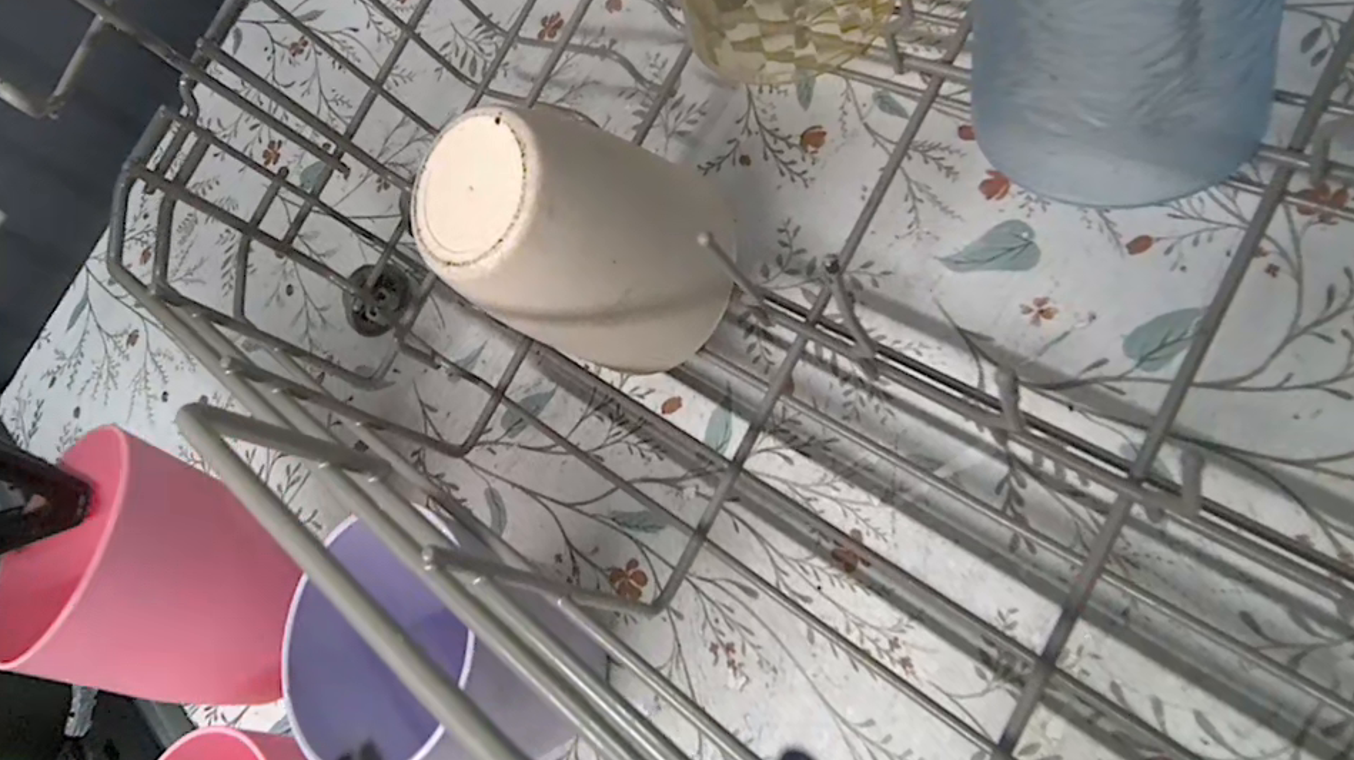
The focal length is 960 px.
For a grab at the centre of this view, which way would the grab be too far relative to the lilac cup seen at column 343, row 693, left or right?
Right.
From the camera's view, would pushing the beige cup seen at column 561, row 224 on its right side make it slide toward the pink cup seen at column 143, row 605?
Yes.
If you scanned the image starting at its left edge, which would you reach last, the pink cup seen at column 143, row 605 or the beige cup seen at column 561, row 224?
The beige cup.
Taking the top-left corner as the origin, which would have the maximum y pixel coordinate, the lilac cup seen at column 343, row 693 or the beige cup seen at column 561, row 224?
The lilac cup.
